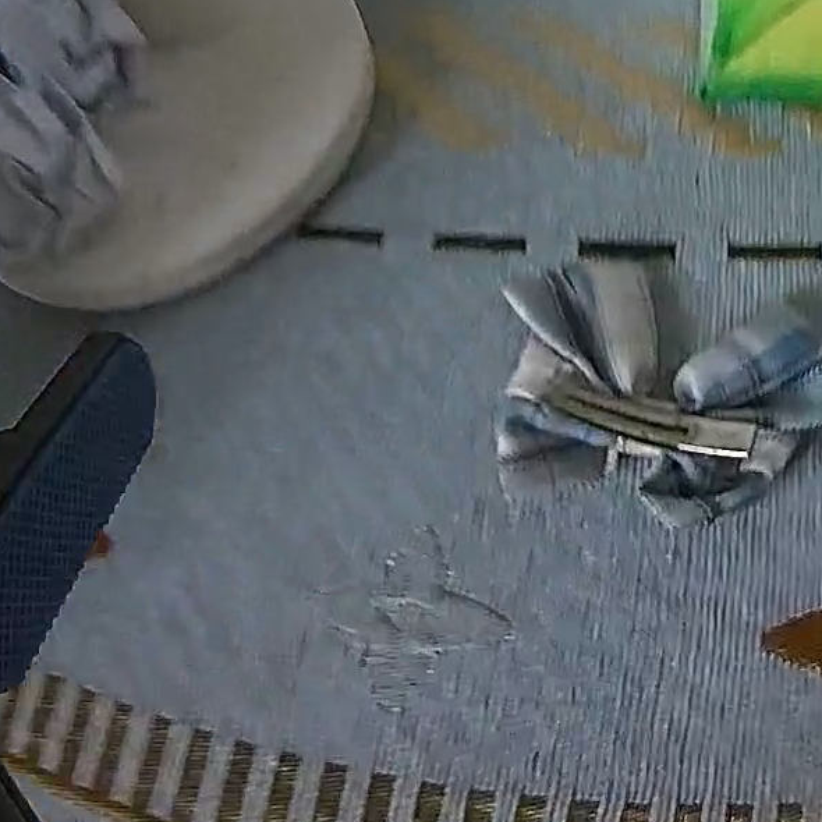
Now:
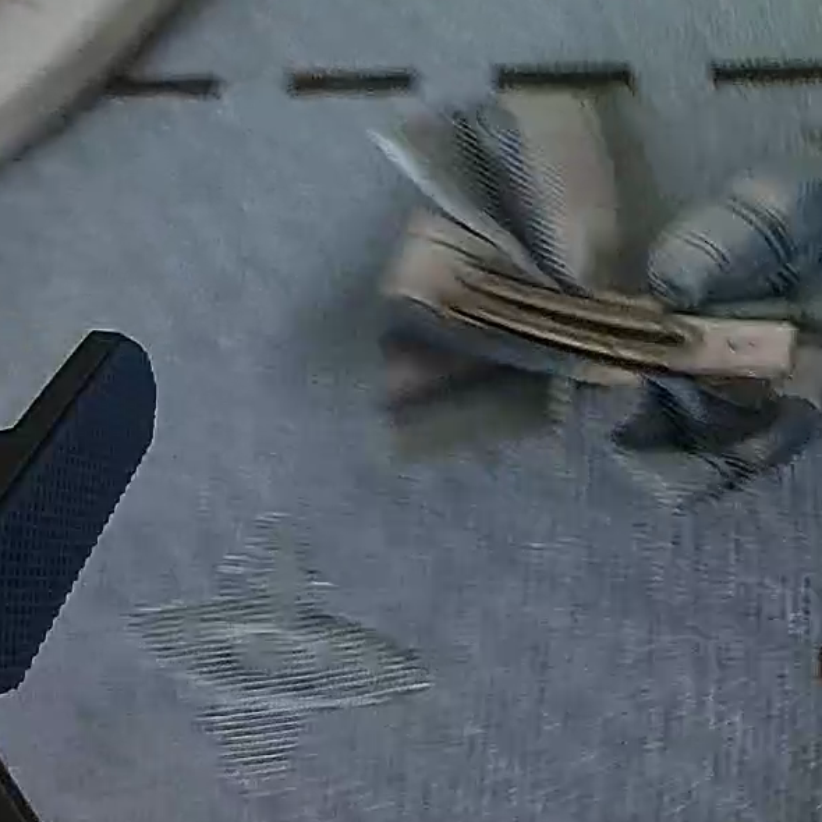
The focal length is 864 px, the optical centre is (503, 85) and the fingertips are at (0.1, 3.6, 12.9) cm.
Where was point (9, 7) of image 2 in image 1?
[214, 163]
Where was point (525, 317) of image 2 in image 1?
[590, 411]
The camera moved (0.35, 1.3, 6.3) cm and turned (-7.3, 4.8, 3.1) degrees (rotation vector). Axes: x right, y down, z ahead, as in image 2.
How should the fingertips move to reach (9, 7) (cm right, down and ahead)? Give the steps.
In image 1: (214, 163)
Lens distortion: too large to triangulate
Estimated depth ≈ 14.5 cm
Right of the camera ≈ -9.5 cm
Down from the camera ≈ -1.5 cm
Offset = (right, down, depth) - fingertips = (-9.5, -1.5, 14.5) - (0.1, 3.6, 12.9) = (-9.6, -5.1, 1.6) cm
Between the fingers? no
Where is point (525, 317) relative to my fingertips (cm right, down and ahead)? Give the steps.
In image 1: (590, 411)
Lens distortion: too large to triangulate
Estimated depth ≈ 10.5 cm
Right of the camera = (x - centre x) * depth / focal length = (525 - 503) * 10.5 / 864 = 0.3 cm
Down from the camera = (y - centre y) * depth / focal length = (317 - 85) * 10.5 / 864 = 2.8 cm
Offset = (right, down, depth) - fingertips = (0.3, 2.8, 10.5) - (0.1, 3.6, 12.9) = (0.2, -0.8, -2.4) cm
Between the fingers? maybe
